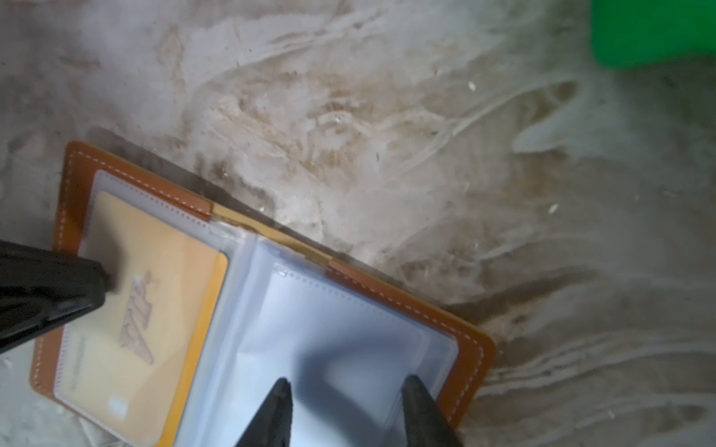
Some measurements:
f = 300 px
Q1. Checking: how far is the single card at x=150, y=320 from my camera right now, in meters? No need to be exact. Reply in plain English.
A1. Along the camera's viewing axis, the single card at x=150, y=320 is 0.11 m out.

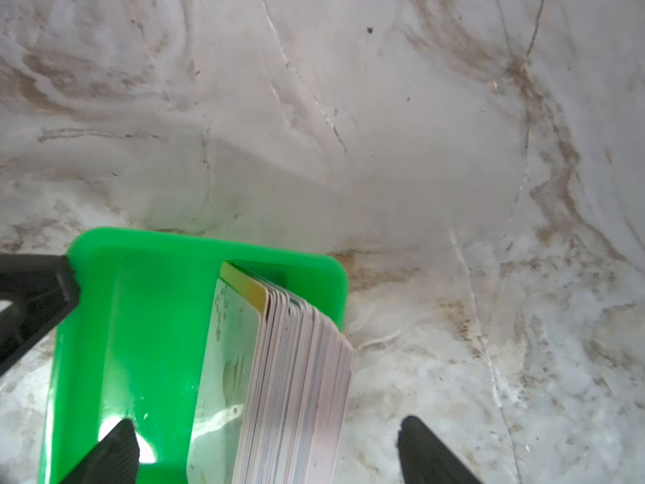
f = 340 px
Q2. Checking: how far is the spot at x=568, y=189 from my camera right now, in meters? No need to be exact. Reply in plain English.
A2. Along the camera's viewing axis, the spot at x=568, y=189 is 0.19 m out.

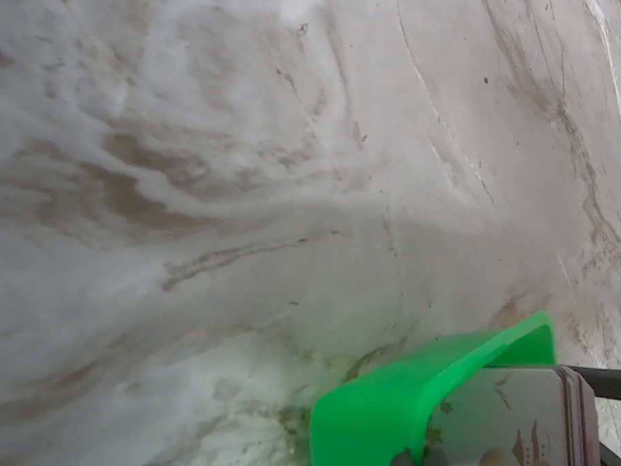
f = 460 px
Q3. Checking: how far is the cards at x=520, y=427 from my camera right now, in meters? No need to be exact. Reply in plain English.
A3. Along the camera's viewing axis, the cards at x=520, y=427 is 0.13 m out.

